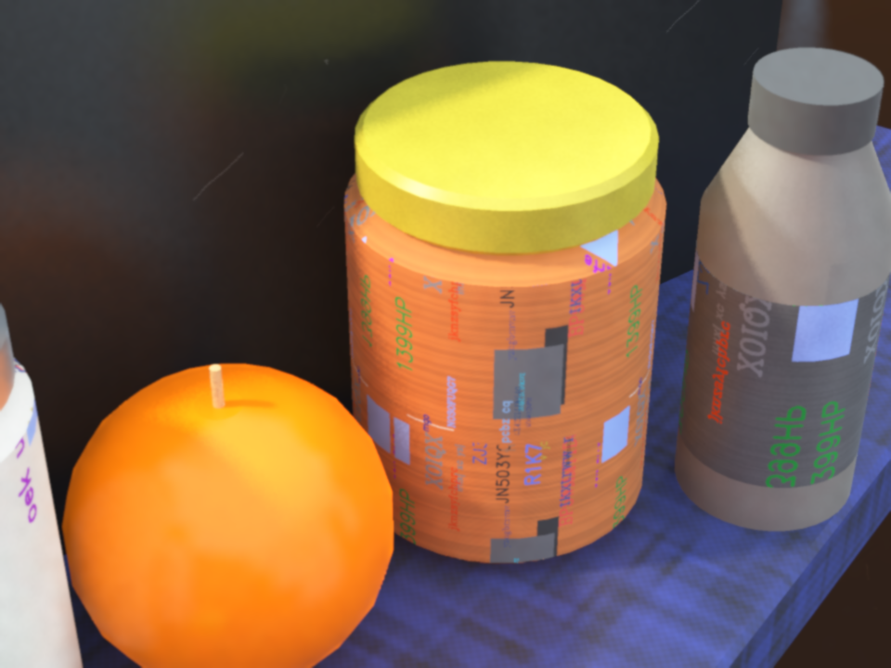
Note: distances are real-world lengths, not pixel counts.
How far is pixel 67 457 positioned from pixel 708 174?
0.22 meters

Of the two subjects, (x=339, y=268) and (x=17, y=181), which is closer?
(x=17, y=181)

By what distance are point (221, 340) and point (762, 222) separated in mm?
141

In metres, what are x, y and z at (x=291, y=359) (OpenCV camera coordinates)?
(-0.042, 0.007, 0.452)

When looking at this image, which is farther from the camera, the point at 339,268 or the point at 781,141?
the point at 339,268

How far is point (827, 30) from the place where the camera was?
2147mm

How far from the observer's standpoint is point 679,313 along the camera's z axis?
525 millimetres

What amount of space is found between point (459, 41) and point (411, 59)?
16 millimetres

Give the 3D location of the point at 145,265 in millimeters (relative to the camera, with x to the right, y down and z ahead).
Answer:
(-73, -17, 406)

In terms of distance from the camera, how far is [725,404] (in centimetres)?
42.5

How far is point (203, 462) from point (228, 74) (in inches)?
3.78

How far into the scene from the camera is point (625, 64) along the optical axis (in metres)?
0.48

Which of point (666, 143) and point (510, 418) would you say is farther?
point (666, 143)

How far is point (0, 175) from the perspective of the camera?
0.37 m

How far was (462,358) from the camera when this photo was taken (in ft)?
1.27

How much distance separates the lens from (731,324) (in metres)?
0.41

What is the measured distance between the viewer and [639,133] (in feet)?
1.28
